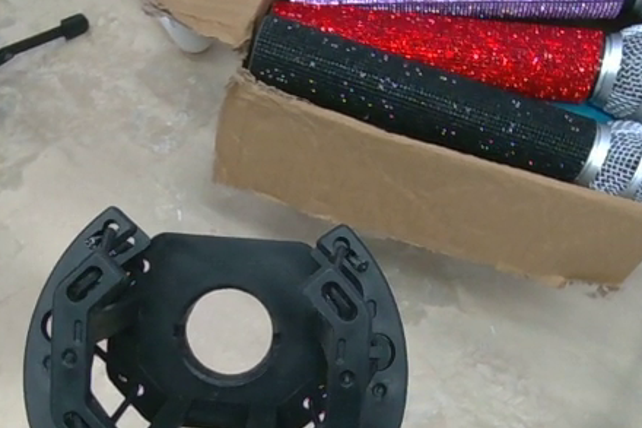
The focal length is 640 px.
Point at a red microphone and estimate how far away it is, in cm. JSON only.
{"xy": [629, 70], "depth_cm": 32.1}
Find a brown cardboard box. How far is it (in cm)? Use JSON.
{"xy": [457, 205], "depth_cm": 34.1}
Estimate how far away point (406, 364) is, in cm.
17.2
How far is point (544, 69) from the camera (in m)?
0.333
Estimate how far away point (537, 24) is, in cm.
34.7
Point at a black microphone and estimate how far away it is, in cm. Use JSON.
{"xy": [415, 100], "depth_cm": 32.9}
